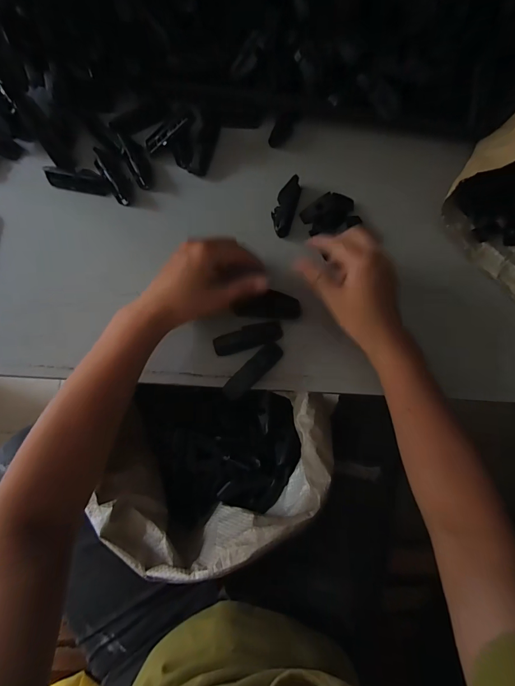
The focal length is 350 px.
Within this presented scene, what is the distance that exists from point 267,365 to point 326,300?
9.4cm

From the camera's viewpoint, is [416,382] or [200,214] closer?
[416,382]

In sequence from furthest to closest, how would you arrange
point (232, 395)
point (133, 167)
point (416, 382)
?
point (133, 167) > point (232, 395) > point (416, 382)

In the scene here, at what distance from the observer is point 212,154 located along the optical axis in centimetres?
43.0

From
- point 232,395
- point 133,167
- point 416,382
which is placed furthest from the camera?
point 133,167

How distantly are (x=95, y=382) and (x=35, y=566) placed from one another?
12.9cm

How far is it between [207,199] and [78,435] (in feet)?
0.975

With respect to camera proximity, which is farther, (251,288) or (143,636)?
(143,636)

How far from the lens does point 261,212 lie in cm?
42.1

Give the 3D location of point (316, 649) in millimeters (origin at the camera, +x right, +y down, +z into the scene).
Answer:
(68, 349, 397)

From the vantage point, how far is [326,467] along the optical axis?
16.07 inches

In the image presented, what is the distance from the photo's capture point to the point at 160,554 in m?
0.430

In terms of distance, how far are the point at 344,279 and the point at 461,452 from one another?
18.3 cm

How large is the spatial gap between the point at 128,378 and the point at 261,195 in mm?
264

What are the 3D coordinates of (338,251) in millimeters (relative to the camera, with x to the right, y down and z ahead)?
(76, -86, 331)

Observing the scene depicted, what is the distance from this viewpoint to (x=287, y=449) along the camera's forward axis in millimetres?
514

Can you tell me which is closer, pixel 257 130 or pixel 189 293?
pixel 189 293

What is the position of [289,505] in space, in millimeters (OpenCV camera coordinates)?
(44, 224, 485)

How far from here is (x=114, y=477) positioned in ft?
1.472

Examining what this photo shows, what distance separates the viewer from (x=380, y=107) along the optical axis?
1.299ft

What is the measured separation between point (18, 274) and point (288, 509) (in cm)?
44.2

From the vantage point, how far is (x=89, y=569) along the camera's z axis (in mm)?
468

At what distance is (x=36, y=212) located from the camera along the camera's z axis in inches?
16.05
